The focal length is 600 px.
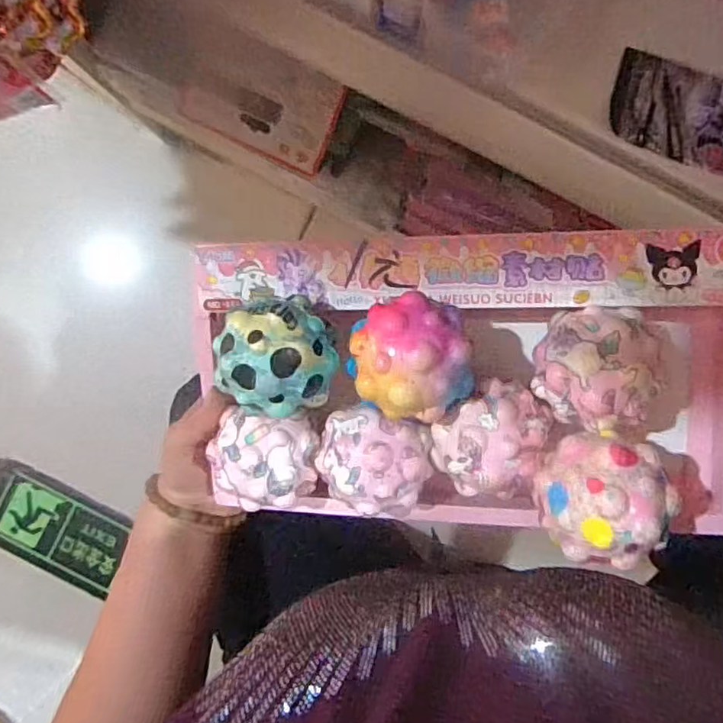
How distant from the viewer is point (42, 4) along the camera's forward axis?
1.693 ft

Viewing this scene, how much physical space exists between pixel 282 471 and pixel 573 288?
18.7 centimetres

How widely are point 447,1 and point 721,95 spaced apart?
18.9 cm

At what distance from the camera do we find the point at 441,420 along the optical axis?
0.325m

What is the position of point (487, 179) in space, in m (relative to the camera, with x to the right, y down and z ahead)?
(0.119, -0.172, 0.562)

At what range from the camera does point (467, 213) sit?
605 millimetres

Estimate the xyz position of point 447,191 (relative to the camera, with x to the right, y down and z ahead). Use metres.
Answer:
(0.086, -0.170, 0.597)

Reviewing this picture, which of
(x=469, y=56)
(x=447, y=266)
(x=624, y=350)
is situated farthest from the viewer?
(x=469, y=56)

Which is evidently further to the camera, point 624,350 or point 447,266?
point 447,266

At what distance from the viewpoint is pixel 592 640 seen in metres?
0.257

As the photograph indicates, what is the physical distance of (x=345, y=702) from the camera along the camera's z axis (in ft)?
0.848

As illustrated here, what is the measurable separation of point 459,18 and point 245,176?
2.039 ft

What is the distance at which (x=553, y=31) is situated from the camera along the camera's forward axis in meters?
0.376

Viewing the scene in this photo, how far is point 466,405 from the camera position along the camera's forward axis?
0.321 metres

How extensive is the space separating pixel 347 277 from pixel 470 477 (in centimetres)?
13.0

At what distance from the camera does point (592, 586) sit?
0.299m

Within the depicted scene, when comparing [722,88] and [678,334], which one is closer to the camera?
[678,334]

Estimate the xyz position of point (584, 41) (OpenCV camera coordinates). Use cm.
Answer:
(14.3, -20.6, 37.9)

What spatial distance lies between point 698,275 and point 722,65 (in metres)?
0.180

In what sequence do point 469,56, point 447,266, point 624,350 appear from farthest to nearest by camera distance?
point 469,56, point 447,266, point 624,350

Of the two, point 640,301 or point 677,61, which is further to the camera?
point 677,61

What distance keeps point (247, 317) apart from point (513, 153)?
0.746ft

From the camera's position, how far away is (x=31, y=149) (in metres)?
0.996
